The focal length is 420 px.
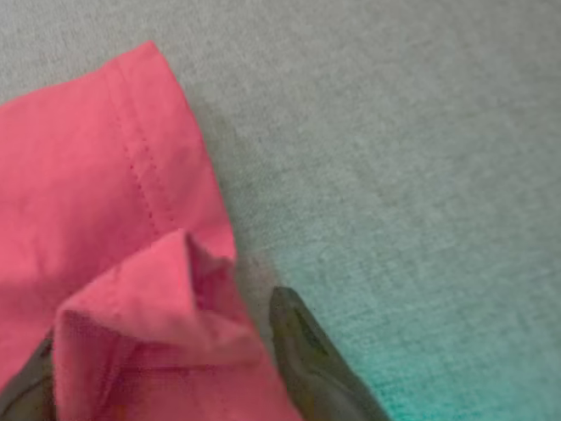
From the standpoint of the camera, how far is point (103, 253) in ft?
0.308

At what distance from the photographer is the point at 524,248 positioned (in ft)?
0.358

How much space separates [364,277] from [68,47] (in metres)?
0.138

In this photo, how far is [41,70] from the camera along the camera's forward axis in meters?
0.149

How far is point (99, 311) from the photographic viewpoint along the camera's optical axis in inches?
2.93

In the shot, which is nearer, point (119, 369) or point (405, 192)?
point (119, 369)

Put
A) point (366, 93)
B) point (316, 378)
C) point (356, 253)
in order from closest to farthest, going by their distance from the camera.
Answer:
1. point (316, 378)
2. point (356, 253)
3. point (366, 93)

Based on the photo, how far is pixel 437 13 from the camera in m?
0.153

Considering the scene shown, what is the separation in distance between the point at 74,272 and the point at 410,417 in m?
0.080

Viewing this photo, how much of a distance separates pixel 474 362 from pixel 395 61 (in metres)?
0.089

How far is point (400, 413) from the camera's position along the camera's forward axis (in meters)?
0.090

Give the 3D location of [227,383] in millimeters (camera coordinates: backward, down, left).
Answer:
(-89, 38, 11)

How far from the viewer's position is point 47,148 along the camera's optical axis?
0.103m

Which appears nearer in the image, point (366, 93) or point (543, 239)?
point (543, 239)

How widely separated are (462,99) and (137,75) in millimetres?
89

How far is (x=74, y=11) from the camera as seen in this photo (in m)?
0.170

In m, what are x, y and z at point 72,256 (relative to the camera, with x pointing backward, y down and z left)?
(-0.091, 0.010, 0.049)

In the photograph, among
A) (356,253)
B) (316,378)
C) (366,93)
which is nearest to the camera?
(316,378)

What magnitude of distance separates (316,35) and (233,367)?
0.363 feet

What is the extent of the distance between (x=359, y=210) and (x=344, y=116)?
0.031 metres

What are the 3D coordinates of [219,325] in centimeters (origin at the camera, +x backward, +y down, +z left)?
(-8.3, 2.3, 1.2)

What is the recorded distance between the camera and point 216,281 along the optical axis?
0.094 meters

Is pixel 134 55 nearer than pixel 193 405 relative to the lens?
No
